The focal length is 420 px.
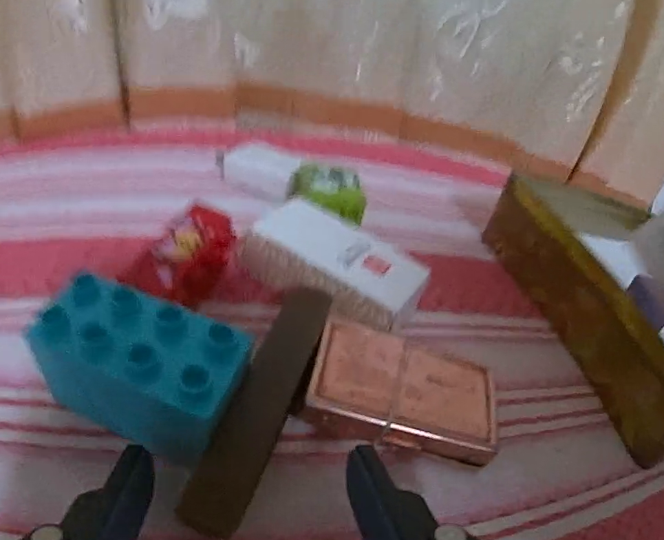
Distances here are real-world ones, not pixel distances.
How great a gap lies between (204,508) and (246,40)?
34.3cm

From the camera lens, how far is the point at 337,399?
0.134 metres

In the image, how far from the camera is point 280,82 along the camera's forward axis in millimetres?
344

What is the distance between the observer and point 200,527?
3.53 inches

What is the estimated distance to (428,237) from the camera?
269 millimetres

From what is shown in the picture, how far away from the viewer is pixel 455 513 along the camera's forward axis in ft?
0.413

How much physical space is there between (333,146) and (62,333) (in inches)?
11.59

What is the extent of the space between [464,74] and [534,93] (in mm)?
99

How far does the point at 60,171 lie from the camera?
24.6 centimetres

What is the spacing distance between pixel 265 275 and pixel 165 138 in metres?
0.191

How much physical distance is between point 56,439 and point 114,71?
281 mm

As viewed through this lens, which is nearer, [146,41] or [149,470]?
[149,470]

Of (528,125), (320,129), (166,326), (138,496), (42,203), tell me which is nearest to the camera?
(138,496)

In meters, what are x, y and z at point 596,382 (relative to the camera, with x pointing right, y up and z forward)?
(0.151, -0.053, 0.196)

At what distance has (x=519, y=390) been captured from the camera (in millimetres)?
181

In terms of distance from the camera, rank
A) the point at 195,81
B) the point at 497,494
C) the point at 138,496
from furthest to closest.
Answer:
the point at 195,81, the point at 497,494, the point at 138,496

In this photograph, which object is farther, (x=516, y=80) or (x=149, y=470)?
(x=516, y=80)

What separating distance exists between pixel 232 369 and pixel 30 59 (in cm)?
30.8

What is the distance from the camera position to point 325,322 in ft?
0.503

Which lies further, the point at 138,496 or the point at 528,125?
the point at 528,125

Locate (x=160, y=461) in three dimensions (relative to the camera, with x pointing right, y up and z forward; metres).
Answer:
(-0.054, -0.060, 0.115)

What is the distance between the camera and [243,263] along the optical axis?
191mm

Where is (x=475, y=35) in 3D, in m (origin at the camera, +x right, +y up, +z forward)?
(0.144, 0.225, 0.340)
